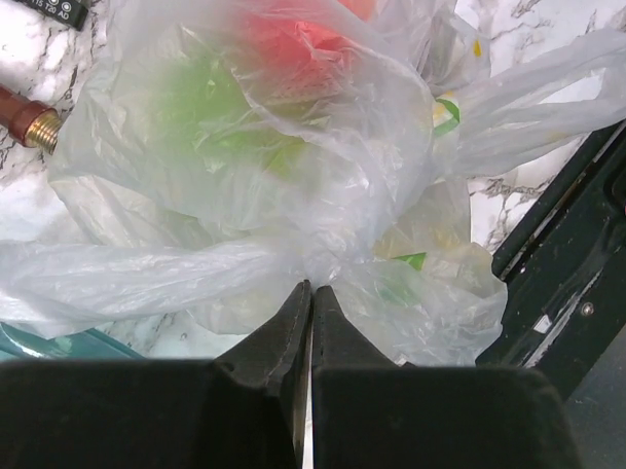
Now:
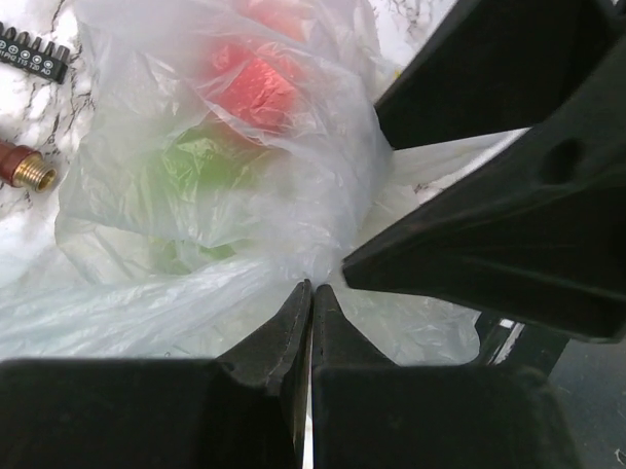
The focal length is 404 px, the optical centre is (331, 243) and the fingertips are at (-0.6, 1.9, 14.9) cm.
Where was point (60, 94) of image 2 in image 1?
[78, 42]
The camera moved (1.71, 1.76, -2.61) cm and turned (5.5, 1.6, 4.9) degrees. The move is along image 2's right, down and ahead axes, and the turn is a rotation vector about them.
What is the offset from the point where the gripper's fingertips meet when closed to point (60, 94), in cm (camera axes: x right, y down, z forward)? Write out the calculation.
In image 1: (78, 42)
Lens distortion: small
With the camera's turn undone = (78, 42) rotated by (-5.5, -1.6, -4.9) degrees = (58, 107)
Disparity in y = 107 - 94 = 13 px
Pixels from centre = 107 - 243 = -136 px
Depth = (focal length * move down - pixels from centre * move ahead) / disparity = (404 * 1.76 - (-136) * (-2.61)) / 13 = (711.04 - 354.96) / 13 = 356.08 / 13 = 27.4 cm
Right of the camera: about -18.7 cm
Down from the camera: about -10.3 cm
Offset = (right, down, depth) - fingertips = (-18.7, -10.3, 27.4) - (-0.6, 1.9, 14.9) = (-18.1, -12.2, 12.5) cm
Between the fingers? no
